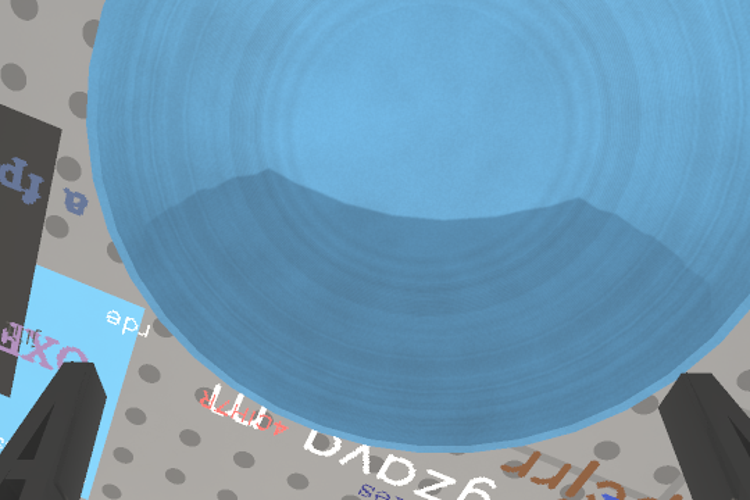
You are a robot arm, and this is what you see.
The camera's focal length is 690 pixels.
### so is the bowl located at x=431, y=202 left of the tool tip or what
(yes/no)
No.

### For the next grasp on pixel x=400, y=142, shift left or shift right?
right

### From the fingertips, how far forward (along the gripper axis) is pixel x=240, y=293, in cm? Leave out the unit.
8.8

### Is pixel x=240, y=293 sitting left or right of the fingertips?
left

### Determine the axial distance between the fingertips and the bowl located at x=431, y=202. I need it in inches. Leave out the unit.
4.2

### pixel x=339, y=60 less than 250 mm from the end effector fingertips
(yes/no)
Yes.

